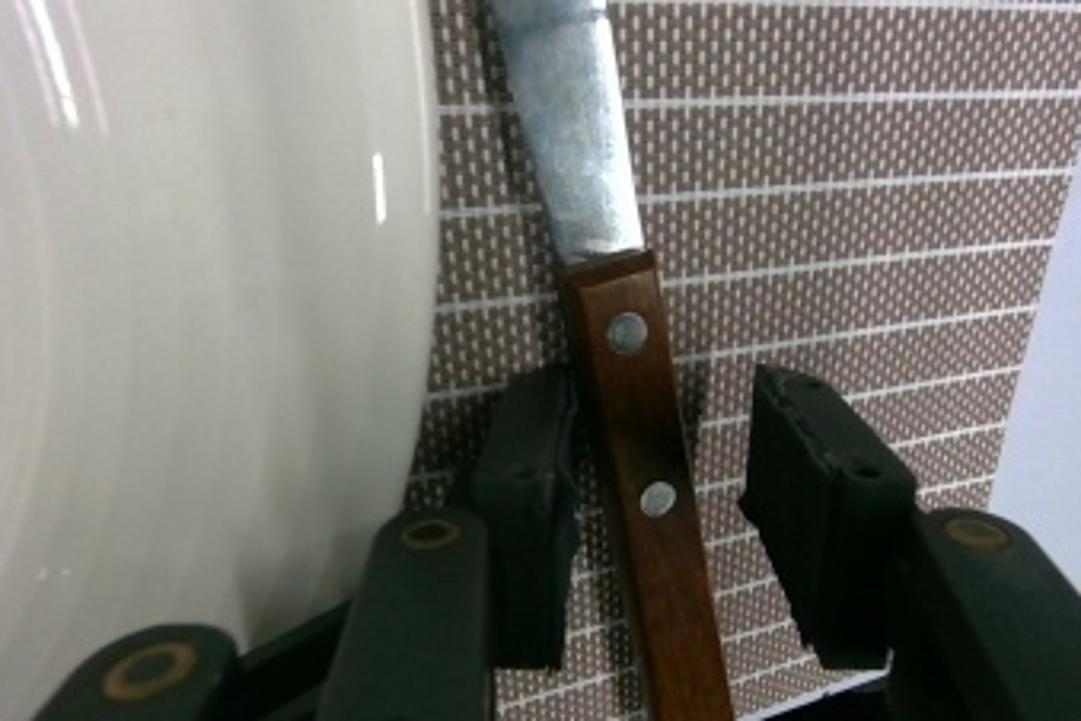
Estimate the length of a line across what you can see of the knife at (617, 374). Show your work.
Actual size ≈ 1.1 cm
Edge pixels: (582, 382), (672, 362)
Size in pixels = √((672 − 582)² + (382 − 362)²) = 92 px
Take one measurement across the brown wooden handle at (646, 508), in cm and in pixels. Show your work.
Actual size ≈ 1.1 cm
Edge pixels: (611, 516), (692, 500)
Size in pixels = √((692 − 611)² + (516 − 500)²) = 83 px
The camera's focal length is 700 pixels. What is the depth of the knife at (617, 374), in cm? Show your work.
Distance from the camera = focal length × actual size / size in pixels = 700 × 1.1 / 92 = 8.4 cm
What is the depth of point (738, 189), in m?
0.102
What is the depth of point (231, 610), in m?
0.095
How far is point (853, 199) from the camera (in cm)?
11.0
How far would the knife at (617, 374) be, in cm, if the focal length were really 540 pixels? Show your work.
Distance from the camera = focal length × actual size / size in pixels = 540 × 1.1 / 92 = 6.5 cm
